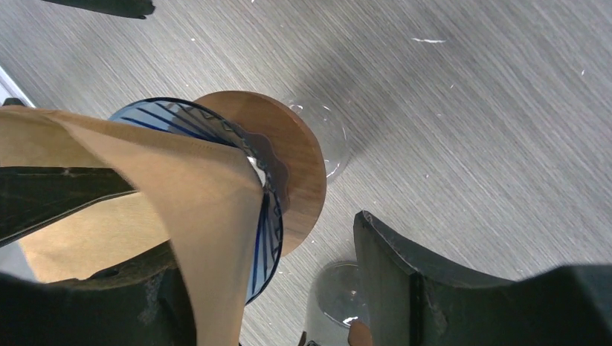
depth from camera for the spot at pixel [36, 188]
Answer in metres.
0.087
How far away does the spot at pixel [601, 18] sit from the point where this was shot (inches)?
9.1
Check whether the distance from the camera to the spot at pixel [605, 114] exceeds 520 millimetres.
nope
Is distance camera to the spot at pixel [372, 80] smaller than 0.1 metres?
nope
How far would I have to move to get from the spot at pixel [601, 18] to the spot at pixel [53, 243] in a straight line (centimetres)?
35.6
